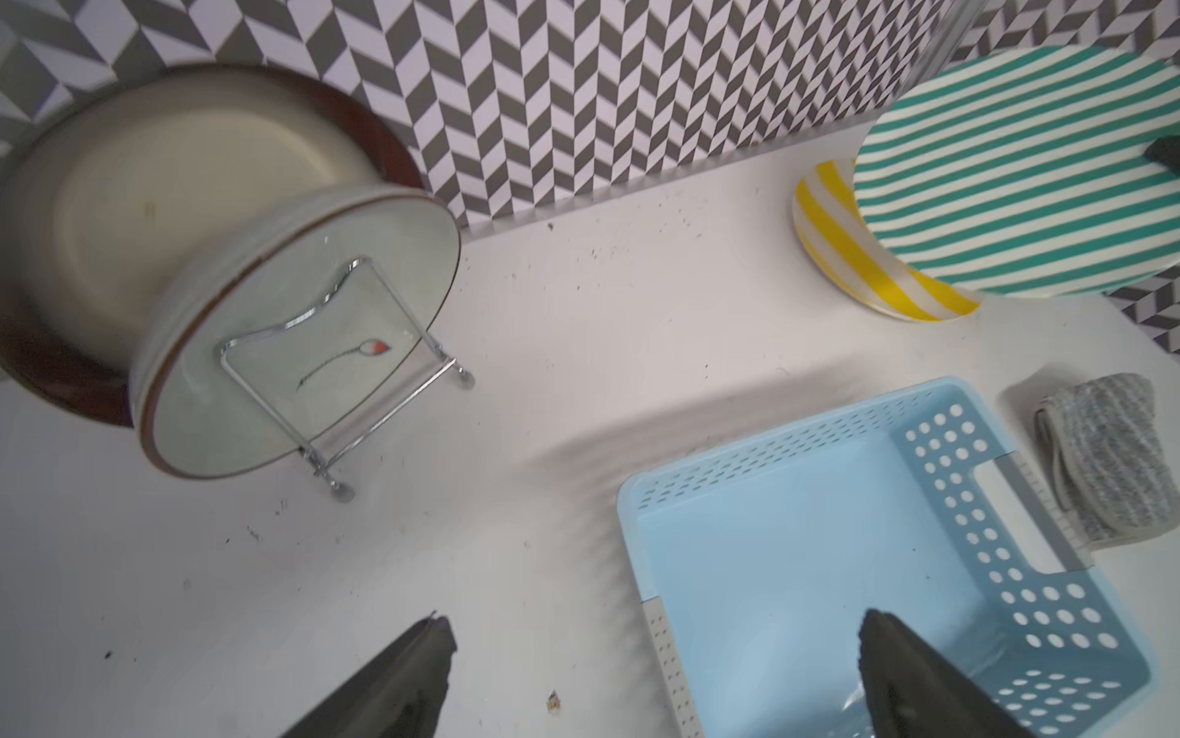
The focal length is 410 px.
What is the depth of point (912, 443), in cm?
36.8
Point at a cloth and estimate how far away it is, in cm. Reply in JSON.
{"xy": [1096, 419], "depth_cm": 40.7}
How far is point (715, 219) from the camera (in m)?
0.505
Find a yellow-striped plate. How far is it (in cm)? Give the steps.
Location: (850, 254)
Endpoints: (803, 179), (935, 321)
Span in the image = √((935 - 803)² + (321 - 179)²) = 194 px
Real span ≈ 22.8 cm
Distance from the camera = focal length · real span / span in the image = 410 · 22.8 / 194 = 48.2 cm
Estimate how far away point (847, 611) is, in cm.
32.2
